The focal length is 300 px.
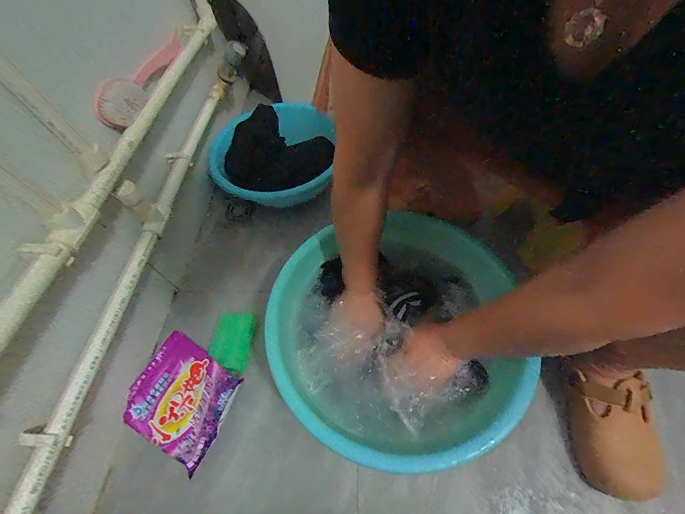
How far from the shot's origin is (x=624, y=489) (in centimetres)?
40.7

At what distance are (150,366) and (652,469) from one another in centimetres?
79.8

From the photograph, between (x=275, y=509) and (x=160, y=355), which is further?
(x=160, y=355)

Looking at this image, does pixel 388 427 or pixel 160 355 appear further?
pixel 160 355

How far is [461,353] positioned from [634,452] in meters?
0.28

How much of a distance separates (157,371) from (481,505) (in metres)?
0.57

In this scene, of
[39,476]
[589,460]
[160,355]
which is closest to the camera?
[39,476]

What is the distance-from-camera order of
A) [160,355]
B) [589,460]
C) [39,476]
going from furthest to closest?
[160,355] > [589,460] > [39,476]

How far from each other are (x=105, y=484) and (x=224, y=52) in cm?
94.1

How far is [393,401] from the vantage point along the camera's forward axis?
423 mm

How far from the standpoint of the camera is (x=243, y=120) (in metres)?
0.79

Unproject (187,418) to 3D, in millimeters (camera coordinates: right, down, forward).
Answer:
(-257, 269, 493)

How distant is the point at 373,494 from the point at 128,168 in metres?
0.63

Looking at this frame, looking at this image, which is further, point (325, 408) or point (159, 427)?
point (159, 427)

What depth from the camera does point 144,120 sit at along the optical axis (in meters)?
0.51

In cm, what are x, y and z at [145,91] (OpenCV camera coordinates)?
(-36.0, -30.3, 54.4)

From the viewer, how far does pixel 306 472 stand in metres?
0.47

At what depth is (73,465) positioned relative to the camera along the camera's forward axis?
48.0cm

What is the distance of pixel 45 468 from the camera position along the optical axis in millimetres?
338

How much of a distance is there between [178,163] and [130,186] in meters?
0.14

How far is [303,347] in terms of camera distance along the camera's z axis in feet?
1.51

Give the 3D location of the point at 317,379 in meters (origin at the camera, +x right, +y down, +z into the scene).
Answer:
(-0.036, 0.181, 0.435)

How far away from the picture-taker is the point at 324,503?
44.8cm
